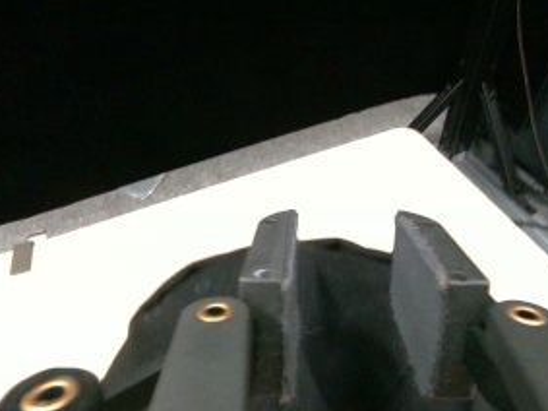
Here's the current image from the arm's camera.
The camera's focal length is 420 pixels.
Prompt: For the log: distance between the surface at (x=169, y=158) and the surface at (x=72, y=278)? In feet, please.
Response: 2.7 feet

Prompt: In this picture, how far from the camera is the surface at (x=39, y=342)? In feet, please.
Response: 1.3 feet

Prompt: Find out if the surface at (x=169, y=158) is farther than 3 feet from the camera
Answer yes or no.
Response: yes

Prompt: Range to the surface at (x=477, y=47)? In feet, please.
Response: 4.1 feet

